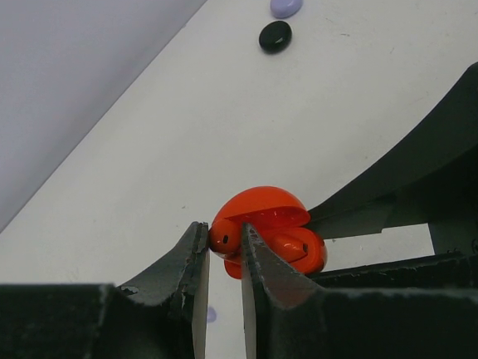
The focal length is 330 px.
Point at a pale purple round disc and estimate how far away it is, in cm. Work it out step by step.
Position in the image: (286, 2)
Endpoints: (270, 3), (302, 3)
Size in pixels = 302 - 270 = 32 px
True size ≈ 4.7 cm
Distance from the camera = focal length · true size / size in pixels = 330 · 4.7 / 32 = 48.5 cm
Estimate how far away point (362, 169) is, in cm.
36.3
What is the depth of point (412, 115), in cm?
35.7
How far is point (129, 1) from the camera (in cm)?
53.7
